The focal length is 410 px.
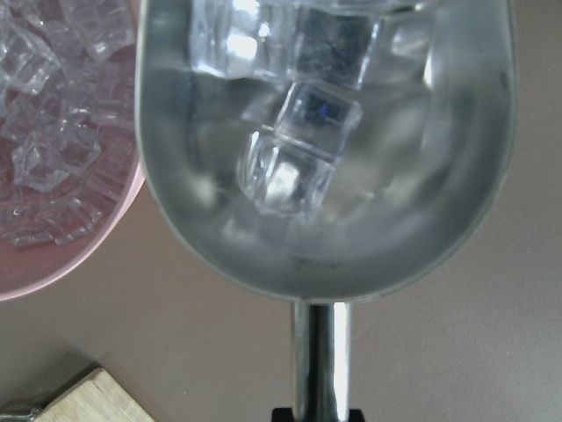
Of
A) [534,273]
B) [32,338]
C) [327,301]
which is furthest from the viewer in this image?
[32,338]

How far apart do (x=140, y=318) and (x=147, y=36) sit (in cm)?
22.4

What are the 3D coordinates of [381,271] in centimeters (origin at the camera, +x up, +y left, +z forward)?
(-1.9, -3.1, 12.7)

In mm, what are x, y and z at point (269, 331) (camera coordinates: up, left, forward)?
(-87, 9, 291)

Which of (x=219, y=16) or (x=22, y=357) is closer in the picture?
(x=219, y=16)

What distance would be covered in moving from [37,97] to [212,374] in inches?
8.55

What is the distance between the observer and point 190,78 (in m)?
0.133

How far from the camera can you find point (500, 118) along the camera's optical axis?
195 millimetres

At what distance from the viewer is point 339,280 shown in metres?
0.121

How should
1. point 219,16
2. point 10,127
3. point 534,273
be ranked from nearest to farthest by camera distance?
point 219,16 → point 10,127 → point 534,273

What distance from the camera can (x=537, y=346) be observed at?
0.282 metres

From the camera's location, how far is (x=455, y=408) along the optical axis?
0.297 meters

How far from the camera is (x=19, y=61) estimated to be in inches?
7.64

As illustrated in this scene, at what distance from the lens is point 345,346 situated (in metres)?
0.108

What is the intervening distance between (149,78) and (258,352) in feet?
0.736

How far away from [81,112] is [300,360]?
16.3cm

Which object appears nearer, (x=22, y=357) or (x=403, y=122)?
(x=403, y=122)

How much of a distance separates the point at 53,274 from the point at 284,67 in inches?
5.43

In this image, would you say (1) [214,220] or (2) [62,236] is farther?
(2) [62,236]

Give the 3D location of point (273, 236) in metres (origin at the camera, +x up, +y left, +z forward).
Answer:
(-0.008, 0.003, 0.130)

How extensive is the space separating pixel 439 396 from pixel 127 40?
301 mm

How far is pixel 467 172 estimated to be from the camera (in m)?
0.149

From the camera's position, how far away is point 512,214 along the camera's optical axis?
26.1cm
